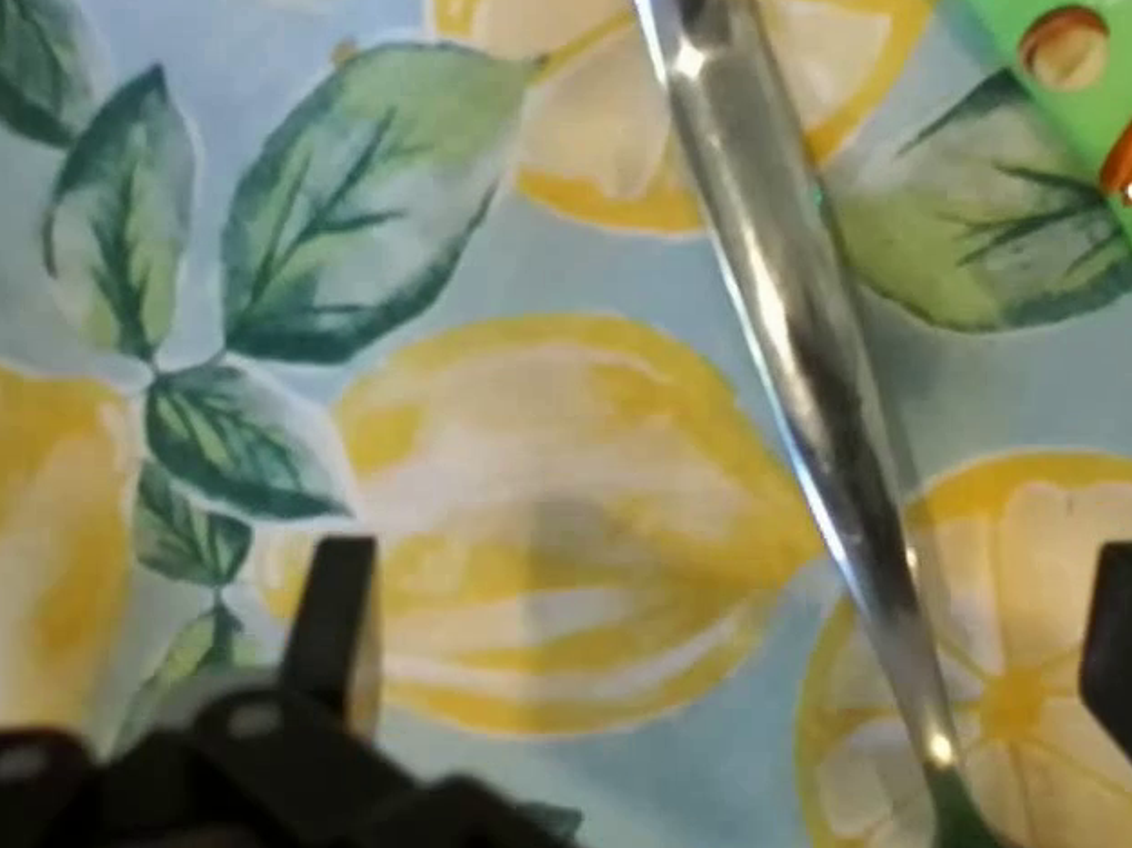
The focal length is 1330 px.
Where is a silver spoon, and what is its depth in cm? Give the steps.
Location: (756, 187)
Edge pixels: (778, 414), (875, 382)
Apparent size = √((875 - 778)² + (414 - 382)²) = 102 px
True size ≈ 1.4 cm
Distance from the camera = focal length · true size / apparent size = 1330 · 1.4 / 102 = 18.3 cm
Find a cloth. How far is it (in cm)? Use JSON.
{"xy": [17, 214], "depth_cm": 20.6}
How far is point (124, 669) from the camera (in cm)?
21.3
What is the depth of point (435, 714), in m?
0.212
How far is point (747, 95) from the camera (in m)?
0.188
